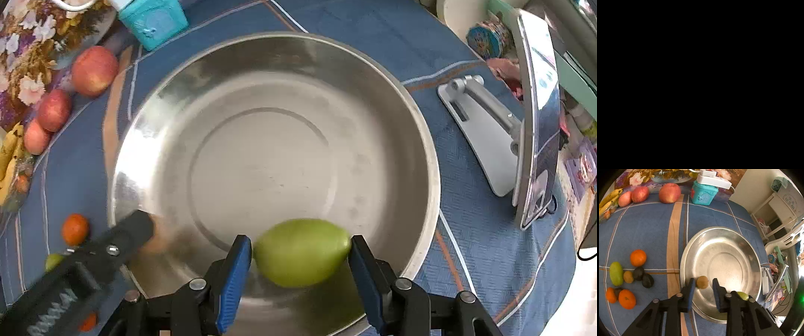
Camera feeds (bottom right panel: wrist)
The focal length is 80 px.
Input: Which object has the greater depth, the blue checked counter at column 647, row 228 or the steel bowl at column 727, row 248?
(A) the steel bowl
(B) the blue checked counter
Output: A
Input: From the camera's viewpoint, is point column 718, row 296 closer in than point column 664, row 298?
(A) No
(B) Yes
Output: B
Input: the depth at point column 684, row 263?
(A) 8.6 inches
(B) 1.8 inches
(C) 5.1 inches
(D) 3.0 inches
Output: C
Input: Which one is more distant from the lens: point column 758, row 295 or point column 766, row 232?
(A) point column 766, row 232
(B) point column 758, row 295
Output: A
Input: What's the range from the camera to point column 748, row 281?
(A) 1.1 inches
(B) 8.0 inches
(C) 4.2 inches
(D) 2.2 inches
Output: B
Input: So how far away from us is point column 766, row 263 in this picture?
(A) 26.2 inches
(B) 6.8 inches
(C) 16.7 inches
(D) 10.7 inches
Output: D
